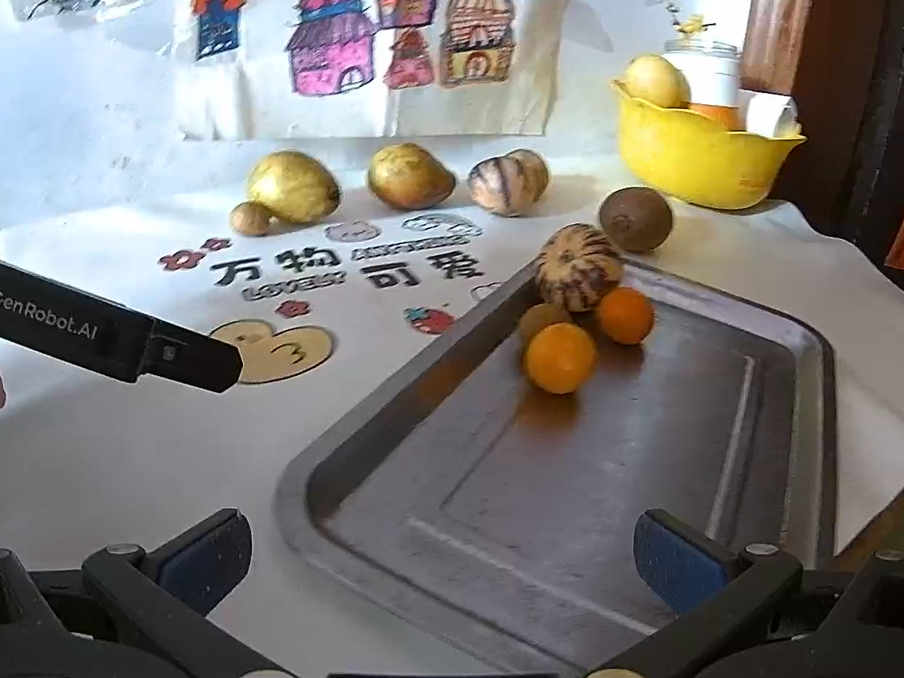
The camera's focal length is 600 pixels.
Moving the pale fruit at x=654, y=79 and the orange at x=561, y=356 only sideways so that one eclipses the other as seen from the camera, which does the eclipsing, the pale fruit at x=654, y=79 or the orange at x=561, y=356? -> the orange
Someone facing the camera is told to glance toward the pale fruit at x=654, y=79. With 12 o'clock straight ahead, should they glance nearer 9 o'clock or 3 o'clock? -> 9 o'clock
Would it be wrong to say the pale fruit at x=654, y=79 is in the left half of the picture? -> yes
